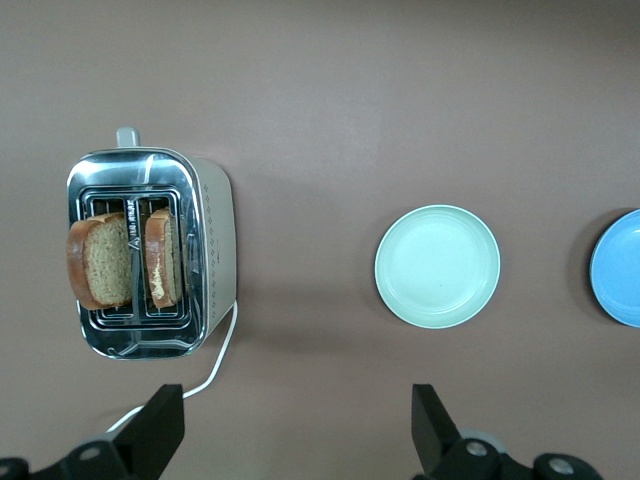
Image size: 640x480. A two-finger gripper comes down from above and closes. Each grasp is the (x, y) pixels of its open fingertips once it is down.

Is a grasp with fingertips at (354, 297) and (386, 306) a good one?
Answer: No

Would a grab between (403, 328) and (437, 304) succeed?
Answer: No

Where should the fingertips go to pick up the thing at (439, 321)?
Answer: [[459, 282], [499, 298]]

